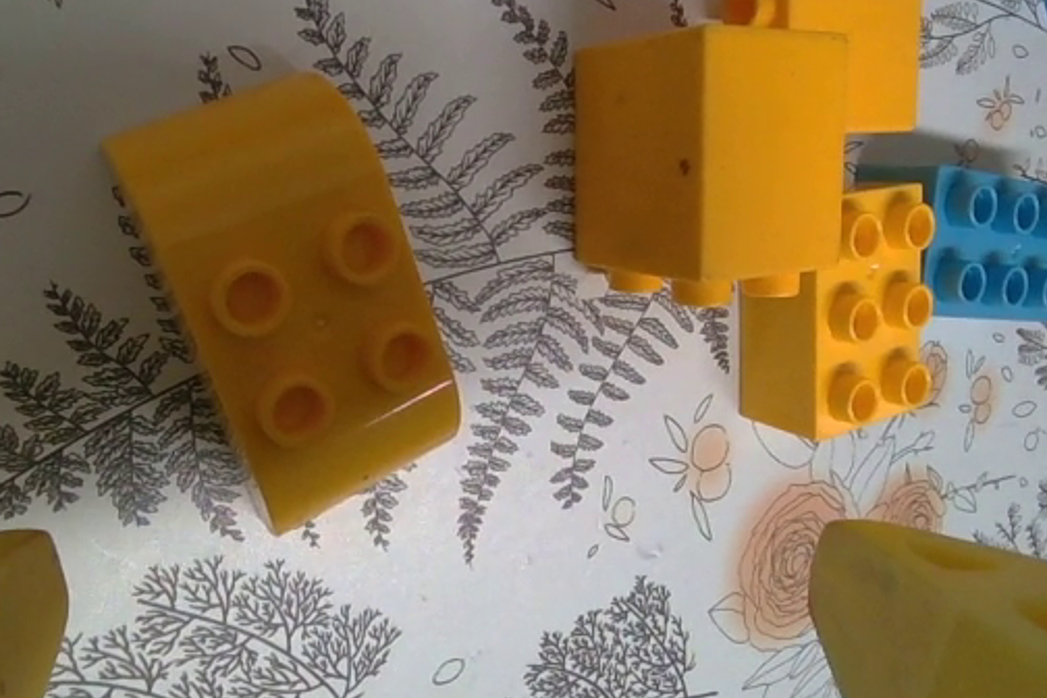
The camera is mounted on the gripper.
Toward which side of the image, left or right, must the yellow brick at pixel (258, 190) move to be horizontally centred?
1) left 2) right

2

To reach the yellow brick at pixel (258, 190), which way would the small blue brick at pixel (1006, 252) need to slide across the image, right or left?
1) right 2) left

2

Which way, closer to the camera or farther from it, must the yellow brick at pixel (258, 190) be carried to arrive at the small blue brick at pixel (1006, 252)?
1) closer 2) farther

2

